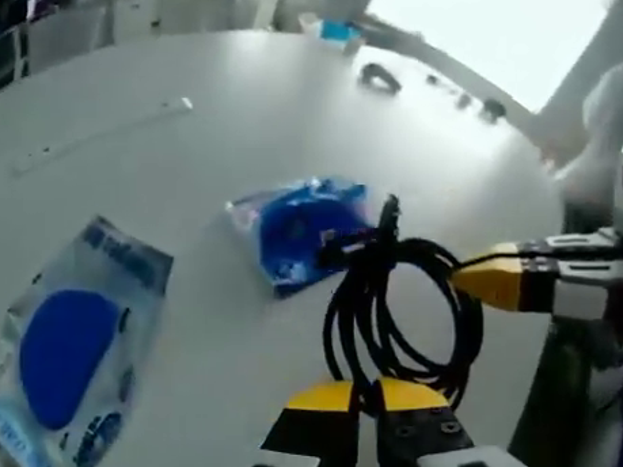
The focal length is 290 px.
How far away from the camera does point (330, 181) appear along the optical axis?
12.79 inches

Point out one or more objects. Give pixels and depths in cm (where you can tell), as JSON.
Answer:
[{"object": "coiled black cable", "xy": [394, 318]}, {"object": "white table", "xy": [238, 128], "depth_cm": 37.6}]

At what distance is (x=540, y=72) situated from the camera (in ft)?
4.250

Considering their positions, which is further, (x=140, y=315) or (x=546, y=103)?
(x=546, y=103)

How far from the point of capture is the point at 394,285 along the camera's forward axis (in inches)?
10.44

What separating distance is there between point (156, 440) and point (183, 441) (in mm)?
19

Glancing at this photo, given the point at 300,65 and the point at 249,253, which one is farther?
the point at 300,65

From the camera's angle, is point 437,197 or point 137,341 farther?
point 437,197

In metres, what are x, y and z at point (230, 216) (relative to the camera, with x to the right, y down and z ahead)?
(-0.078, -0.017, 0.268)

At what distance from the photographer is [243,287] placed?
0.224m

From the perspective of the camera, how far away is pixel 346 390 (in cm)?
9.2

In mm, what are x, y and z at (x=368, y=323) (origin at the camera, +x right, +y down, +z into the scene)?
(26, 41, 126)

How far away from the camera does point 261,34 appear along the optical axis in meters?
0.839

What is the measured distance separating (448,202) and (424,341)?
0.248 m

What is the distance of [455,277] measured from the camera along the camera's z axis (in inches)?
5.92

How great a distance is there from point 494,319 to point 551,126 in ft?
6.605

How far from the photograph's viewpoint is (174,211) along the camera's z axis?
0.255 metres

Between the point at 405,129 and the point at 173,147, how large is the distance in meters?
0.441
